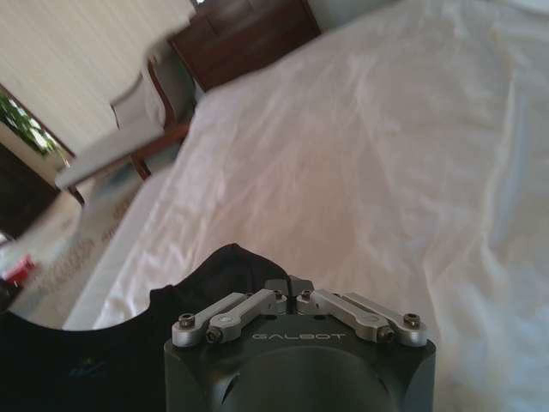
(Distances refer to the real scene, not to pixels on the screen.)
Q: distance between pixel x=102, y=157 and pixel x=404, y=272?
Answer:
334 centimeters.
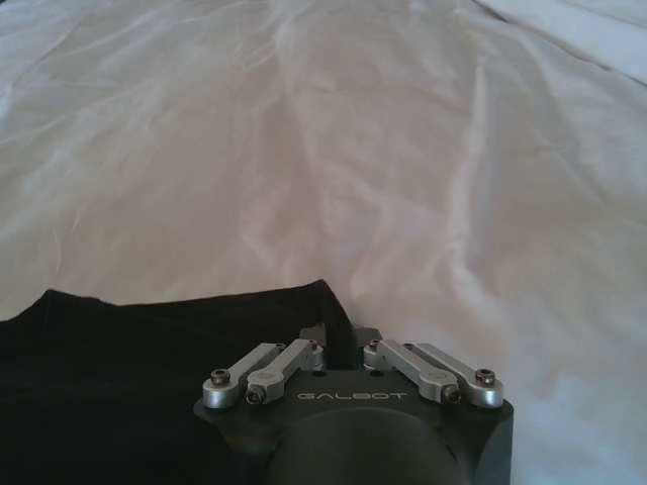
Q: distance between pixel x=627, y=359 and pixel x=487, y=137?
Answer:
24 centimeters.
